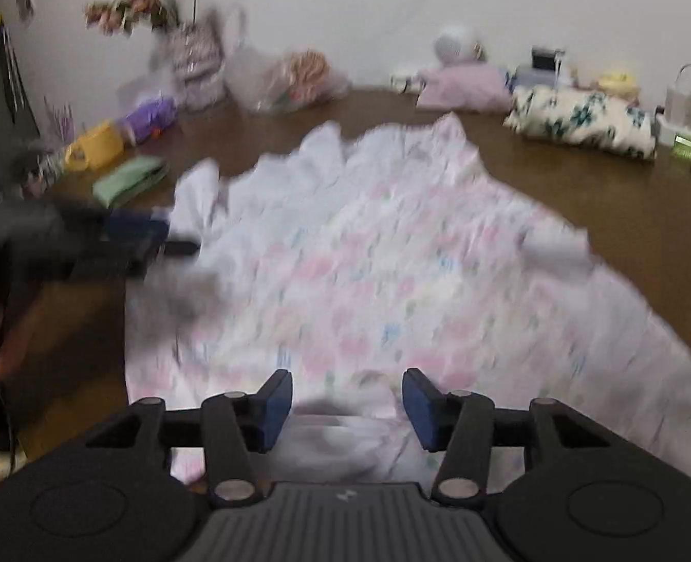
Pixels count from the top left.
### Depth estimate for pixel (298,531), please.
(A) 8.0 cm
(B) 4.6 cm
(C) 1.5 cm
(D) 2.7 cm
B

### In this picture, how far from the camera is pixel (83,338)?
(A) 26.6 cm
(B) 14.1 cm
A

### Find the distance between pixel (284,107) and the camera.
(A) 106.4 cm
(B) 169.2 cm
(C) 67.0 cm
(D) 268.9 cm
C

### How far back from the lens is pixel (55,248)?
(A) 16.4 cm
(B) 10.0 cm
A

### Which is nearer in depth, pixel (352,114) or pixel (330,20)?
(A) pixel (352,114)
(B) pixel (330,20)
A

